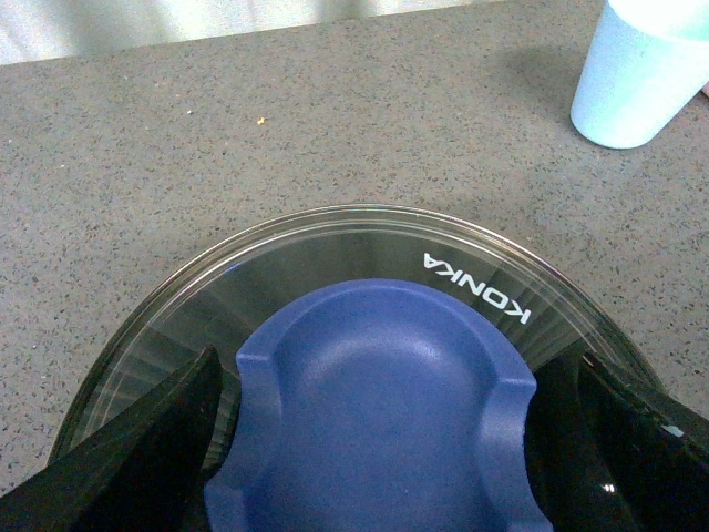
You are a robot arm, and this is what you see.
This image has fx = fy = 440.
Prompt: Compute the depth of the blue knob located at 377,443 in camera coordinates. Round it.
Response: 0.08 m.

